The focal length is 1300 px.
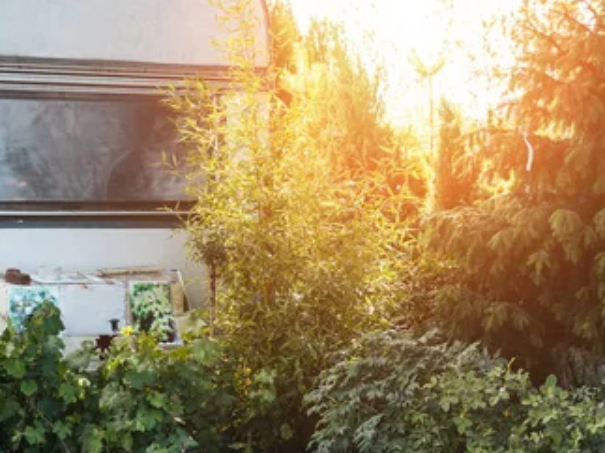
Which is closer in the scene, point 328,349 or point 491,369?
point 491,369

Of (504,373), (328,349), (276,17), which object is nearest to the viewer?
(504,373)

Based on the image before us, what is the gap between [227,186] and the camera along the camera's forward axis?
23.9ft

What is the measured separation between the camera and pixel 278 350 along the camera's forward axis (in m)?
7.03

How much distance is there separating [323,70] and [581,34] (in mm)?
4324

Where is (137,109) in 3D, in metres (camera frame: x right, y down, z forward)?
(-1.03, -0.73, 8.09)

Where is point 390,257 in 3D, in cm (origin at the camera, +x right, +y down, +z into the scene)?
(52, 18, 766)

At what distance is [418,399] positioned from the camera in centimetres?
602

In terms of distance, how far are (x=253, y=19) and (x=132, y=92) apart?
89 cm

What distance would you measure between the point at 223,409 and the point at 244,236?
3.07 feet

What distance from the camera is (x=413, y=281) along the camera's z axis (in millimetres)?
8026

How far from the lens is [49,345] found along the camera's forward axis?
644 centimetres

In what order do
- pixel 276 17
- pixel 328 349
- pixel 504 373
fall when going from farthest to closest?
pixel 276 17
pixel 328 349
pixel 504 373

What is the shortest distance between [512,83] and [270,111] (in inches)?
57.0

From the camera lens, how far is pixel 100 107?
7992 millimetres

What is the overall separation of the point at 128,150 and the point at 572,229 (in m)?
2.80

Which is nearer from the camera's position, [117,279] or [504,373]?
[504,373]

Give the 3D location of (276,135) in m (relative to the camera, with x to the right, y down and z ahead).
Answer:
(-0.15, -0.52, 7.44)

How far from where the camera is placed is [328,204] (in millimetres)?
7175

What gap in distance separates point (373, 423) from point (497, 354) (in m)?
0.85

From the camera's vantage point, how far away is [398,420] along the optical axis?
600cm

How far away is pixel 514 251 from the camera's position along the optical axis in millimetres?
7182
